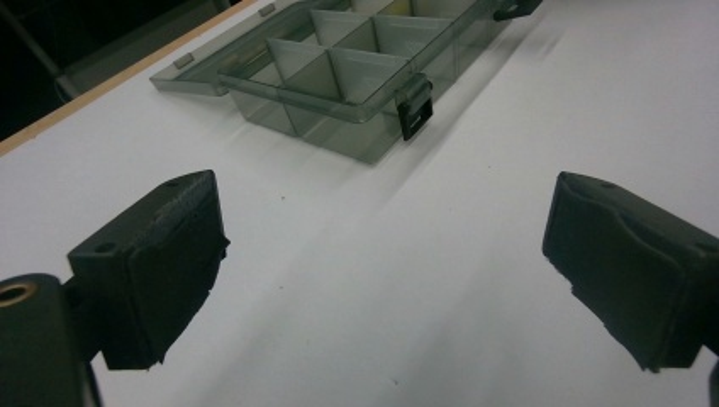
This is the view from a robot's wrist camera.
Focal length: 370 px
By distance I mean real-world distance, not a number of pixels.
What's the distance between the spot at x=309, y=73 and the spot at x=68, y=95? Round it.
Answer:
160 centimetres
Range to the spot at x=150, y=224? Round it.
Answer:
7 centimetres
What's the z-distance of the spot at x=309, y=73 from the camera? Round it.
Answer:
23 centimetres
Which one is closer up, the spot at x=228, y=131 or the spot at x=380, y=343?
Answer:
the spot at x=380, y=343
